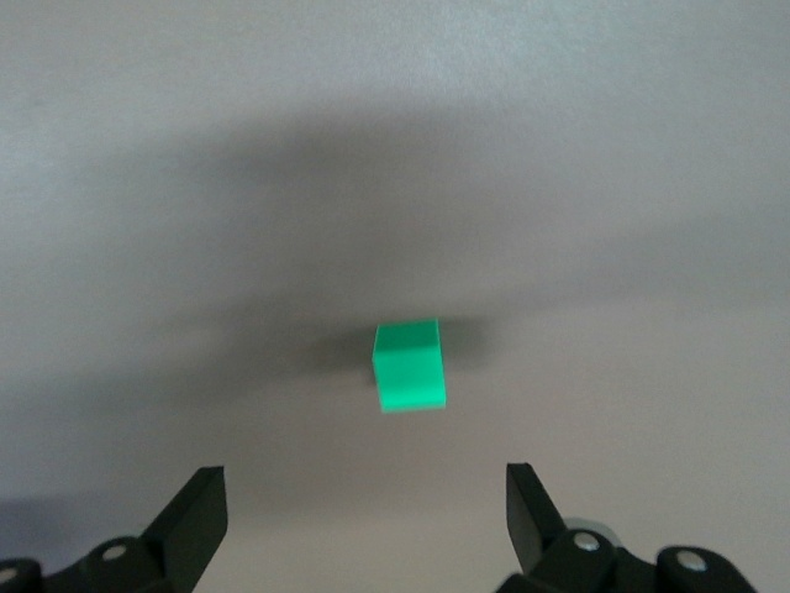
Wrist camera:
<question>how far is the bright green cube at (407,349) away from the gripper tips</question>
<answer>85 millimeters</answer>
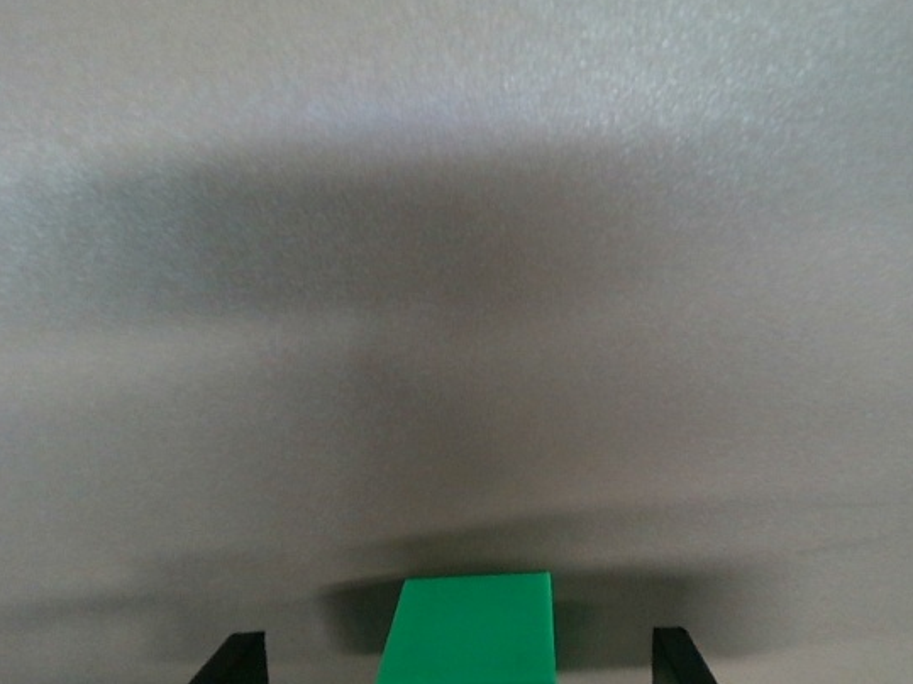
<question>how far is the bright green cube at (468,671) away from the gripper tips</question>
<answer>43 millimeters</answer>
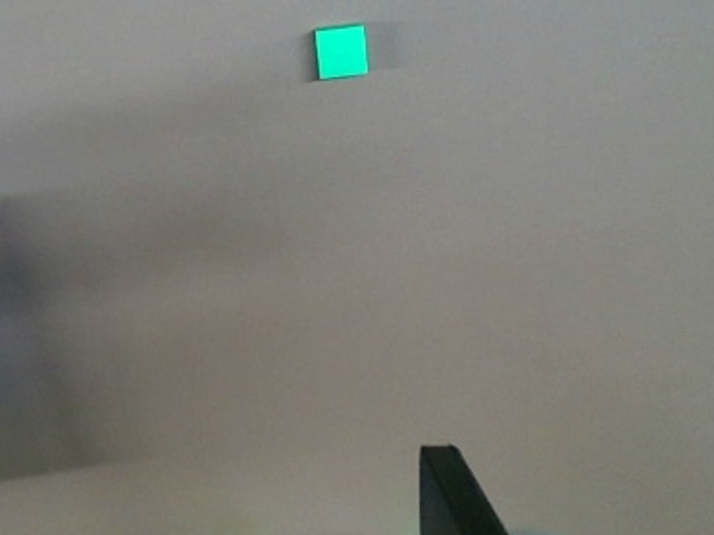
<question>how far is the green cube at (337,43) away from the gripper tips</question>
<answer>417 millimeters</answer>
